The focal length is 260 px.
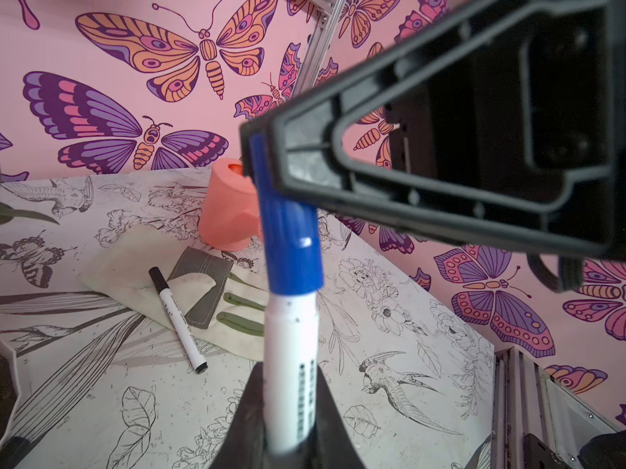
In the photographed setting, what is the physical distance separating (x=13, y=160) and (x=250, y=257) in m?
0.38

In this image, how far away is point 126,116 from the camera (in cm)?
43.2

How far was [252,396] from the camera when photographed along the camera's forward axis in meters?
0.07

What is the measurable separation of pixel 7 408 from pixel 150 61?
1.534 feet

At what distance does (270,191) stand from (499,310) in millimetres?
704

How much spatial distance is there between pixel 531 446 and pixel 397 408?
218mm

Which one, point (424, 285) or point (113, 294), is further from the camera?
point (424, 285)

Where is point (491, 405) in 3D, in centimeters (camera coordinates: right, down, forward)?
(28.0, 25.5, 45.9)

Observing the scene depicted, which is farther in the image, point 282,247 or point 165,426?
point 165,426

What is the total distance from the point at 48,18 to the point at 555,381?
1011 millimetres

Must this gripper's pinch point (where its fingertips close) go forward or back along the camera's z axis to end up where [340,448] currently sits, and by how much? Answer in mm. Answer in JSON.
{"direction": "back", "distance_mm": 37}

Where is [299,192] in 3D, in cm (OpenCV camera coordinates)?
(-0.3, -0.8, 5.3)

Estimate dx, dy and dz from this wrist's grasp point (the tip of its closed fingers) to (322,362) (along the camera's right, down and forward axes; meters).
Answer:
(0.022, 0.115, 0.276)

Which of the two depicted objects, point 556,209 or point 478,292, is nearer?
point 556,209

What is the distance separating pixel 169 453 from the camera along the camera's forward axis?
226 mm

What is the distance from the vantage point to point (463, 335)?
1.873ft

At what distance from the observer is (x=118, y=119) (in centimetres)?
42.4

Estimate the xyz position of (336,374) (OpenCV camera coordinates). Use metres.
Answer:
(0.029, 0.177, 0.366)

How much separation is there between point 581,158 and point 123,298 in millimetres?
380

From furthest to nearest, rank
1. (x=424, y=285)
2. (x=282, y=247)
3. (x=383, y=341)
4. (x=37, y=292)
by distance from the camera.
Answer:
(x=424, y=285) → (x=383, y=341) → (x=37, y=292) → (x=282, y=247)

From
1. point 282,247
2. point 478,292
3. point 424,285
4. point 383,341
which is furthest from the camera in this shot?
point 424,285

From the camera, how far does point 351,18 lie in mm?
631

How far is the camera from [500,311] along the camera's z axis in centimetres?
61.1

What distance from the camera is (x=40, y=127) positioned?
1.139 feet

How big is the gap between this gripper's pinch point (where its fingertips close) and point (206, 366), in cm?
23.5

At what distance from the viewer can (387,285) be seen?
22.81 inches

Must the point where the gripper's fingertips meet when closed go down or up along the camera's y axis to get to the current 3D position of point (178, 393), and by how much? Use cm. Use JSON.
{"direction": "down", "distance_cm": 10.4}
